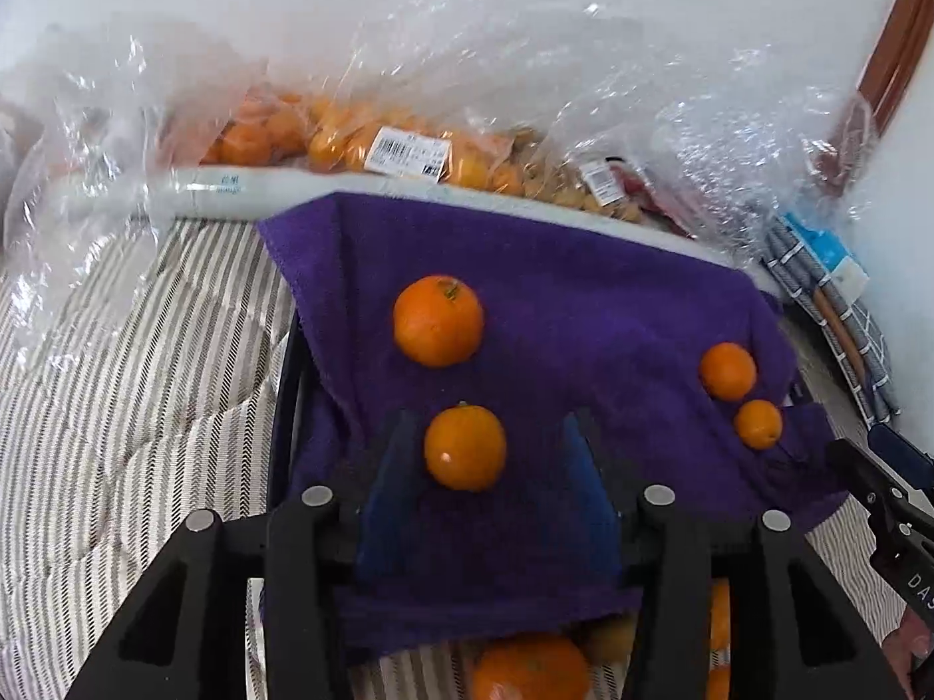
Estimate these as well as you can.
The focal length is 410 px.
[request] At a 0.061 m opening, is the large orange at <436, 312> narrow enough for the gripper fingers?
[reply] Yes
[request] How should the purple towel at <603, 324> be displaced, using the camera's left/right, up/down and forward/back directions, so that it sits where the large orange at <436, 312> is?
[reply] Left by 0.093 m / up by 0.007 m / back by 0.069 m
